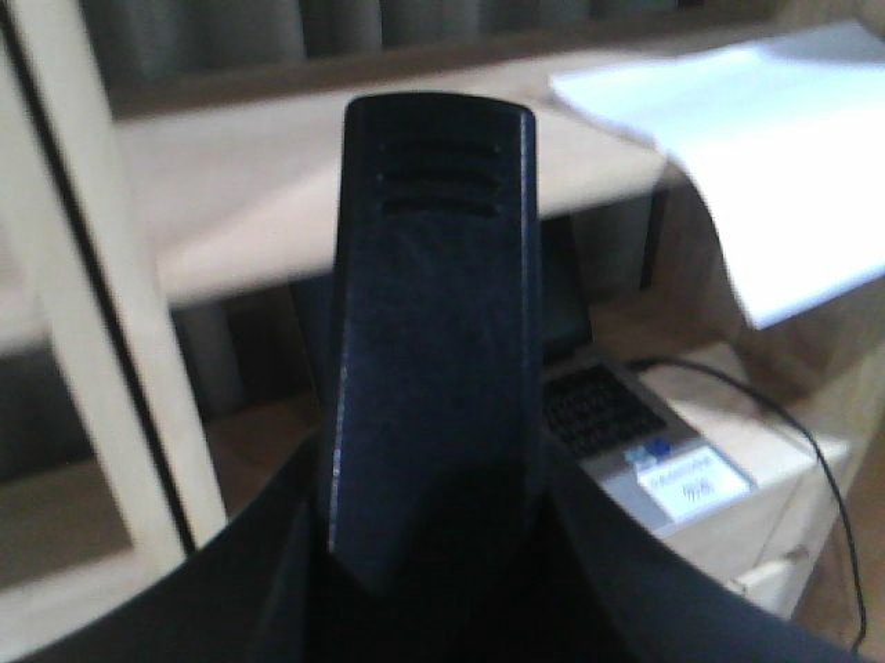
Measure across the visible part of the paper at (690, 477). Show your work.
Physical size ≈ 5.6 cm
Endpoints: (681, 454), (705, 512)
Size in pixels = √((705 - 681)² + (512 - 454)²) = 63 px
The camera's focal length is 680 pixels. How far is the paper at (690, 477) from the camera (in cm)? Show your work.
Depth = focal length × physical size / size in pixels = 680 × 5.6 / 63 = 60.4 cm
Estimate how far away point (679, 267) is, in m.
0.812
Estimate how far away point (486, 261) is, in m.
0.097
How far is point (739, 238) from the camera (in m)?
0.344
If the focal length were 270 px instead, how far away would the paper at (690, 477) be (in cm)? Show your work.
Depth = focal length × physical size / size in pixels = 270 × 5.6 / 63 = 24.0 cm
